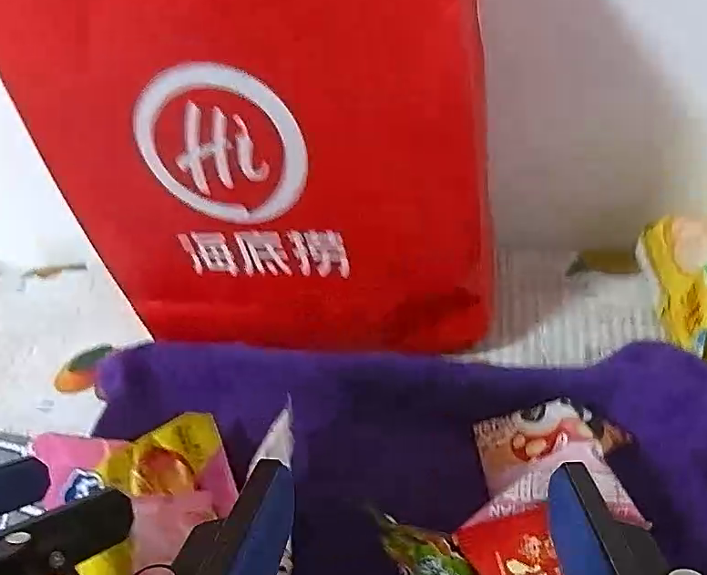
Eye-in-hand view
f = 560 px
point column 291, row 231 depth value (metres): 0.270
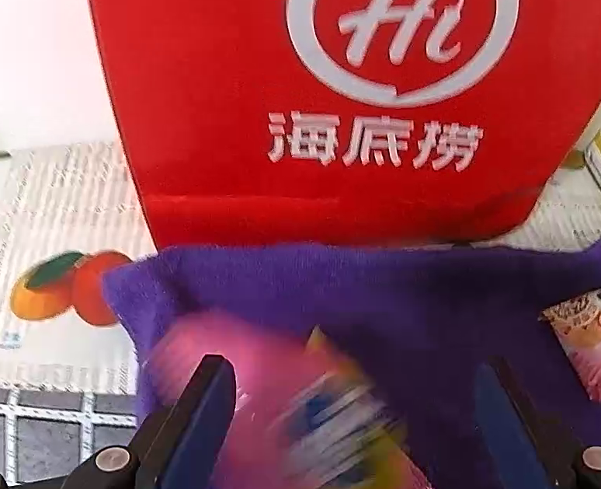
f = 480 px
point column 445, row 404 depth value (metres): 0.220
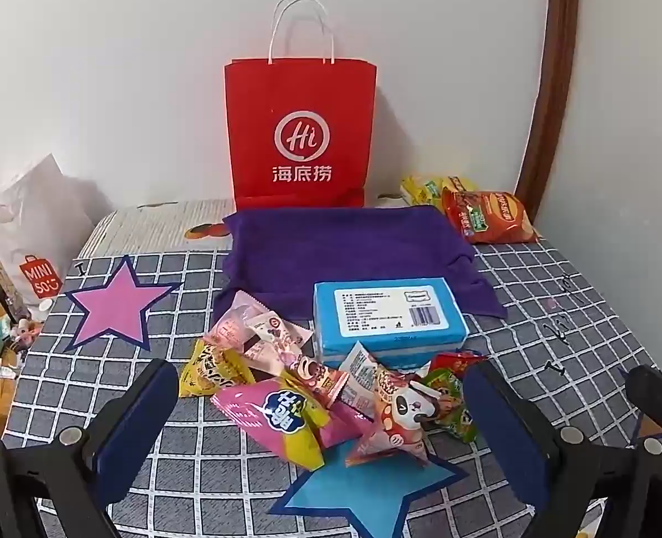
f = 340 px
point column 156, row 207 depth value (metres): 0.605
